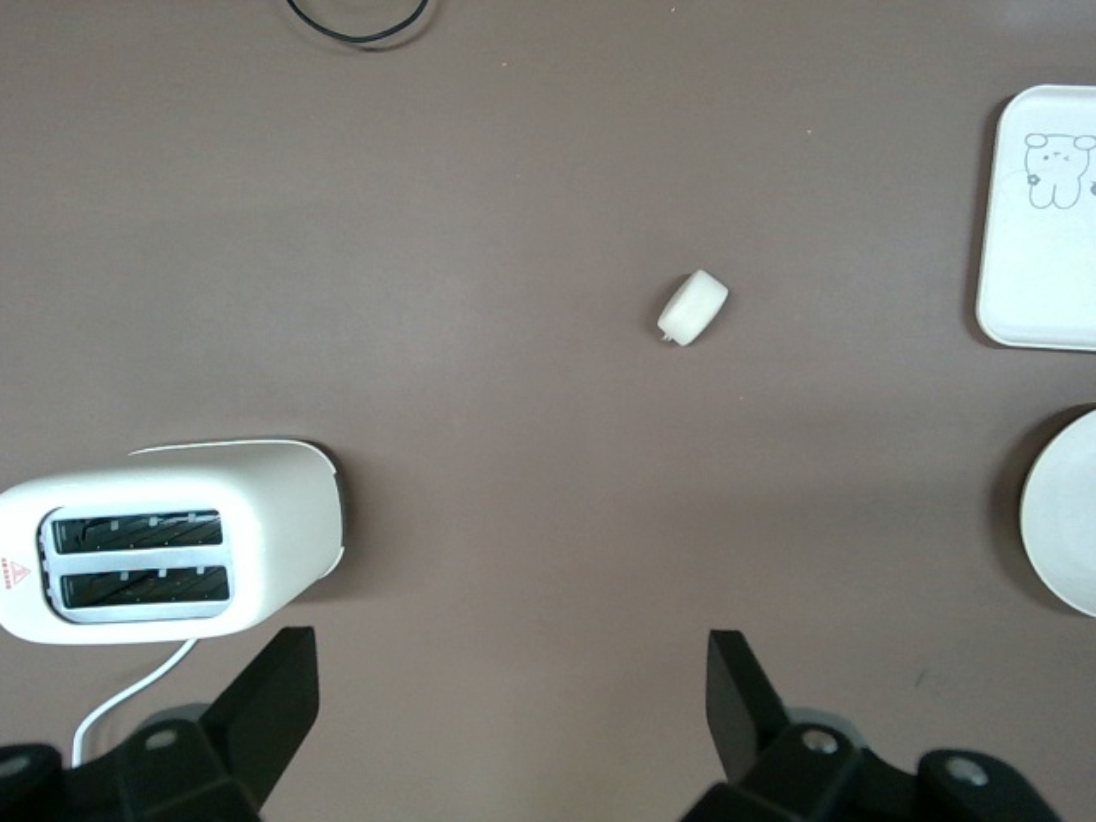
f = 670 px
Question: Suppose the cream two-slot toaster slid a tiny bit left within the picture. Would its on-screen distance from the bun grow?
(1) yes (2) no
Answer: 1

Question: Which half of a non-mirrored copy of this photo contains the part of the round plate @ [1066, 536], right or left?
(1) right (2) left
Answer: 1

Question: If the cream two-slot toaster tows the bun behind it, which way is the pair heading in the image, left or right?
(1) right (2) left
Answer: 2

